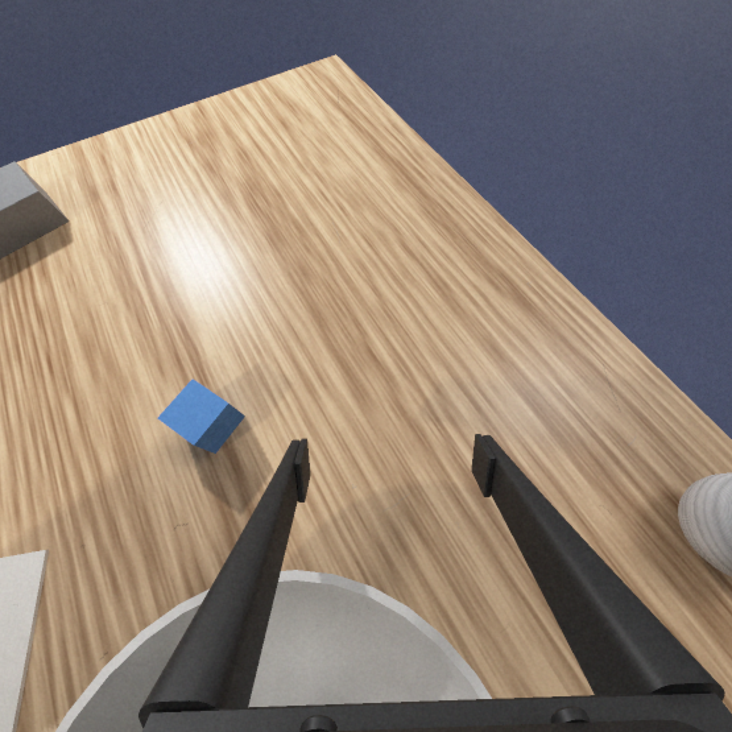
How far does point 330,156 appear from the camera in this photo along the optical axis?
266 mm

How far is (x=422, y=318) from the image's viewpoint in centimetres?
20.6

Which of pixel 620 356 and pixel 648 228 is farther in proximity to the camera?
pixel 648 228

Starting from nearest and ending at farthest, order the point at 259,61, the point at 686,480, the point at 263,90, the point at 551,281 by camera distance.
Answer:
the point at 686,480, the point at 551,281, the point at 263,90, the point at 259,61

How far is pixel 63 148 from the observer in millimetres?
274

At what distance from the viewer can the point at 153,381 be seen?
0.192 m

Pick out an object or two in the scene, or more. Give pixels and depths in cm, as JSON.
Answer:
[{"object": "cube", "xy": [201, 417], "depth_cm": 15.9}]

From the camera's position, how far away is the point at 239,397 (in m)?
0.188

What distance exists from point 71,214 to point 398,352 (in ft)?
0.842

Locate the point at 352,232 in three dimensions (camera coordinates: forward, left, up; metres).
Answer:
(0.234, 0.009, 0.092)

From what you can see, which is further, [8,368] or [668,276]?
[668,276]

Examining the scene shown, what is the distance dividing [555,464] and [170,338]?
0.225m

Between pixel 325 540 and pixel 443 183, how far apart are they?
24.8 cm

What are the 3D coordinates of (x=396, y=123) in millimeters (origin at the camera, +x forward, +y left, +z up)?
(281, -25, 201)

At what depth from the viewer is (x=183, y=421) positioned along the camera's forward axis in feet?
0.520

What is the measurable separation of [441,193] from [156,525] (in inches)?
10.60

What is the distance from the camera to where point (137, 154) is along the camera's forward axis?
0.885 feet

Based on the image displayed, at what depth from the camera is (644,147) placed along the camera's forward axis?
1.373 meters
